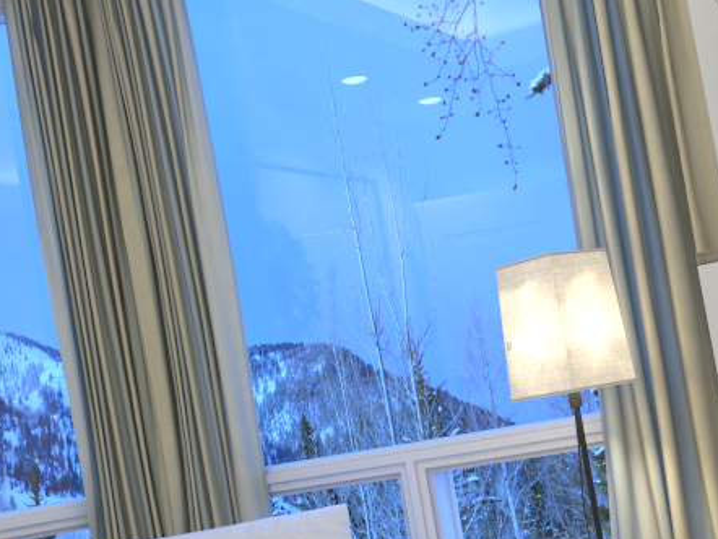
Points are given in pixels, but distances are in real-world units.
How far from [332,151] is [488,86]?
51 centimetres

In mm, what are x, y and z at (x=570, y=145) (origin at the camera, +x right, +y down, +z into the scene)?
(532, -311, 3590)

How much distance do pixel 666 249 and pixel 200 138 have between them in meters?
1.44

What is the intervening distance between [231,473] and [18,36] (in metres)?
1.43

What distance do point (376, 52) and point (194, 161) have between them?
617 millimetres

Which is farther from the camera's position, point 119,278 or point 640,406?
point 119,278

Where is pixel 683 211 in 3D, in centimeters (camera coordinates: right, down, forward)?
(79, -14, 348)

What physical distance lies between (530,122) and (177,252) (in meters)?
1.12

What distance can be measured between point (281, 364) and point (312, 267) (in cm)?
30

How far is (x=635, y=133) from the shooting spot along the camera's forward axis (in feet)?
11.7

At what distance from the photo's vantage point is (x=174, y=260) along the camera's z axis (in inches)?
166

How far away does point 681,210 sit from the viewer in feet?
11.4

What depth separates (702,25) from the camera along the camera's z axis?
3130 mm

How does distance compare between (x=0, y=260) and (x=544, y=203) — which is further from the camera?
(x=0, y=260)

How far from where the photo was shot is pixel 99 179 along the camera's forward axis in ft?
14.1

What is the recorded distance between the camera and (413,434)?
156 inches

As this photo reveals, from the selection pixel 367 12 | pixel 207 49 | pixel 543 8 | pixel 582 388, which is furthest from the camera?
pixel 207 49

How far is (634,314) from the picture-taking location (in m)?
3.54

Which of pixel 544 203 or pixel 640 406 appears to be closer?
pixel 640 406

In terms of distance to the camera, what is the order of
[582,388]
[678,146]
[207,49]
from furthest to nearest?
[207,49], [678,146], [582,388]

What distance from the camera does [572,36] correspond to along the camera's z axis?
3.61m

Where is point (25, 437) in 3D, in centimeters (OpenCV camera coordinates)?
(-97, 49, 425)

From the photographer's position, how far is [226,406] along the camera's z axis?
13.4ft
